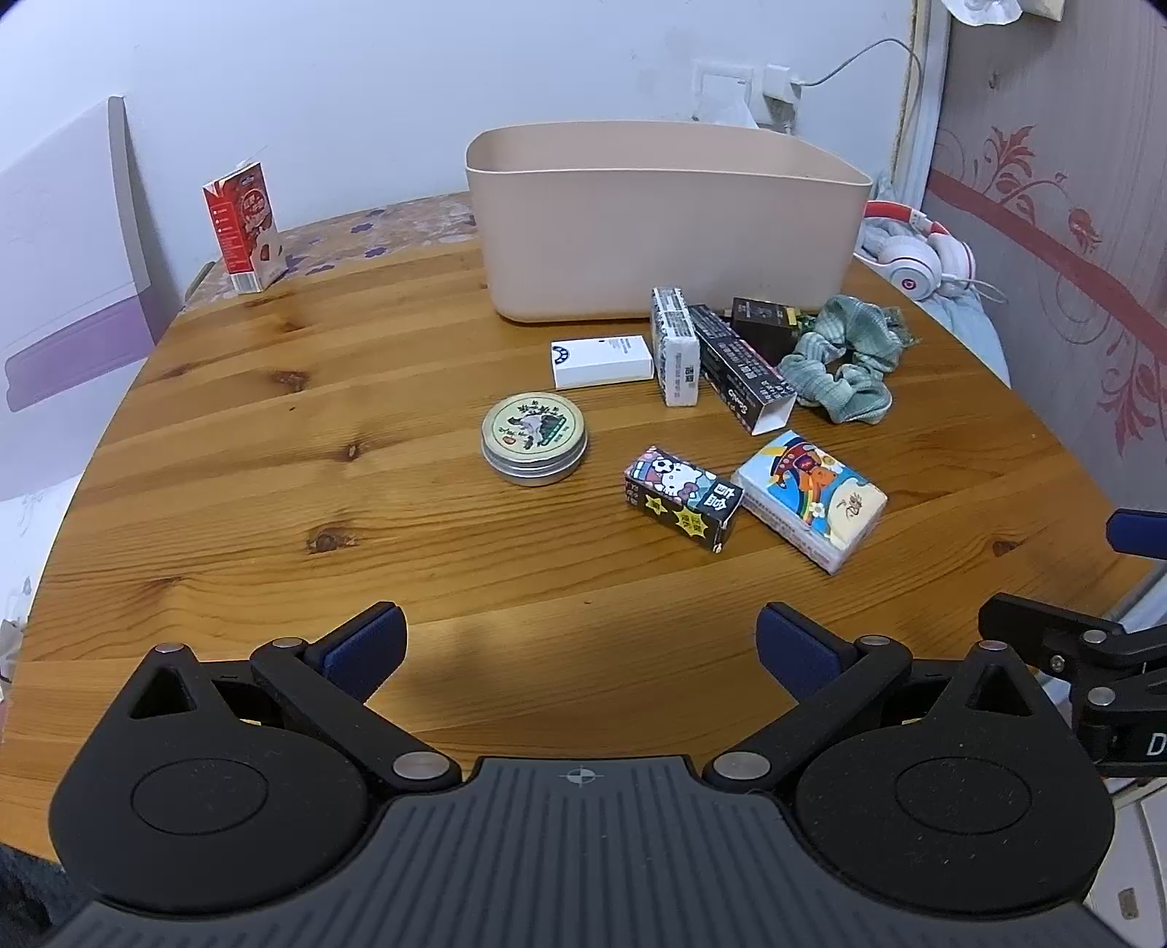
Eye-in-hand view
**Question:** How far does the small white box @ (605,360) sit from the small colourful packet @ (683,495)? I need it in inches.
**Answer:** 4.8in

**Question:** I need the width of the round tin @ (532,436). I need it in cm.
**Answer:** 5.2cm

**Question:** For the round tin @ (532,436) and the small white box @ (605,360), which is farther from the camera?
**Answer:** the small white box

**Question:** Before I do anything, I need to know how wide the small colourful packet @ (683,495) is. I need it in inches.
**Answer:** 1.2in

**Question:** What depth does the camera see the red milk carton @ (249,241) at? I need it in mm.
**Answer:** 429mm

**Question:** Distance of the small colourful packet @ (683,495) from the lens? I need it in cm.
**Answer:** 23.5cm

